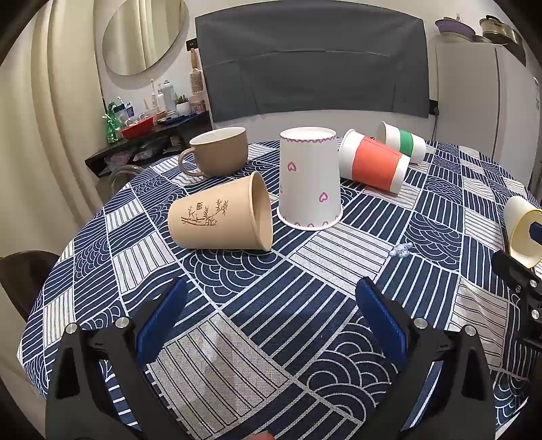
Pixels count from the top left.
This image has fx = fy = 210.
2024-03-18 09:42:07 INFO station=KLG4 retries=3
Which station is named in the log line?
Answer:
KLG4
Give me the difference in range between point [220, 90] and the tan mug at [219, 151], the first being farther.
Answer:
541 millimetres
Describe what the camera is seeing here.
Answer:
Several cups and a mug are spread over a table with a dark blue and white patterned cloth, some standing and some on their sides. Black gripper fingers reach in from the bottom of the view. Behind the table are a large dark panel, a round mirror, a curtain and a shelf with small items on it.
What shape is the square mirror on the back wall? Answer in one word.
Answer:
Round
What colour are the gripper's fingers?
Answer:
Black
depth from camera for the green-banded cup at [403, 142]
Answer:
292 millimetres
